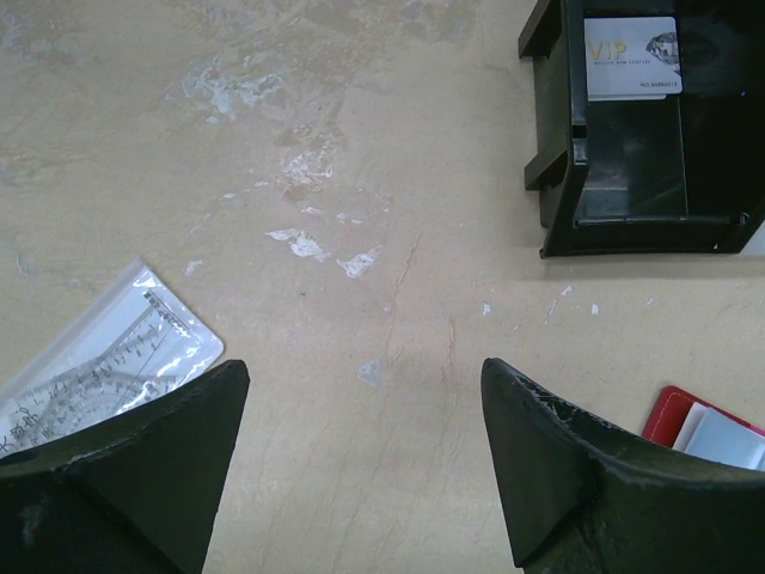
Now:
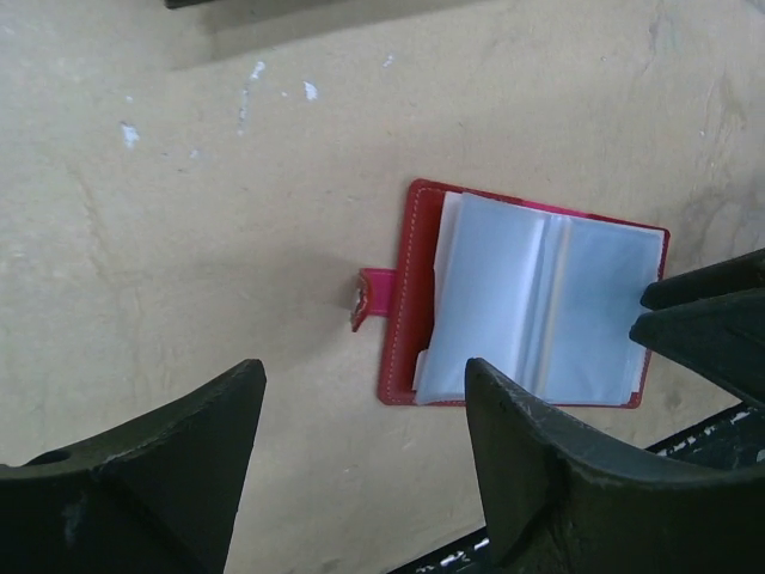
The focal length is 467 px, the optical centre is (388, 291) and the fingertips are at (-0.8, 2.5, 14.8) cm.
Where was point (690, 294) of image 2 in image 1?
out of view
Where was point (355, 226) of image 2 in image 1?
[598, 399]
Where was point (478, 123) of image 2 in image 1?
[705, 356]
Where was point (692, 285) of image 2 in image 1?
out of view
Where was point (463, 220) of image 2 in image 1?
[703, 425]
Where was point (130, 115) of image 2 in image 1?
[490, 298]
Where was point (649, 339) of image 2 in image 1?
out of view
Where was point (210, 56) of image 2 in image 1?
[543, 277]
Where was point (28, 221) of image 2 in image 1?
[420, 340]
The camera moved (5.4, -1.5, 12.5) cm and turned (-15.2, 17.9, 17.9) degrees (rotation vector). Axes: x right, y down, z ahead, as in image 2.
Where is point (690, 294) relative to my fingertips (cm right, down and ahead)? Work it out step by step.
Same point in image 1: out of view, so can't triangulate
Depth ≈ 22.6 cm
Right of the camera ≈ 14.8 cm
Down from the camera ≈ 0.2 cm
From the fingertips = (right, down, depth) - fingertips = (14.8, 0.2, 22.6) - (-0.8, 2.5, 14.8) = (15.6, -2.3, 7.8) cm
Is that point where the fingertips would close? no
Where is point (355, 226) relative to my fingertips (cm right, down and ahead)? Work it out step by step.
Same point in image 1: (598, 399)
Lens distortion: small
Corrected for the turn = (598, 399) rotated by (15.2, -17.9, -17.9) degrees = (442, 229)
Shift in x = 442 - 355 = 87 px
Pixels from centre = 442 - 388 = 54 px
Depth = (focal length × move right - pixels from centre × move ahead) / shift = (467 × 5.4 - 54 × 12.5) / 87 = (2521.8 - 675) / 87 = 1846.8 / 87 = 21.2 cm
Right of the camera = (x - centre x) × depth / focal length = (355 - 388) × 21.2 / 467 = -1.5 cm
Down from the camera = (y - centre y) × depth / focal length = (226 - 291) × 21.2 / 467 = -3.0 cm
From the fingertips = (right, down, depth) - fingertips = (-1.5, -3.0, 21.2) - (-0.8, 2.5, 14.8) = (-0.7, -5.5, 6.4) cm
Is that point where the fingertips would close? no
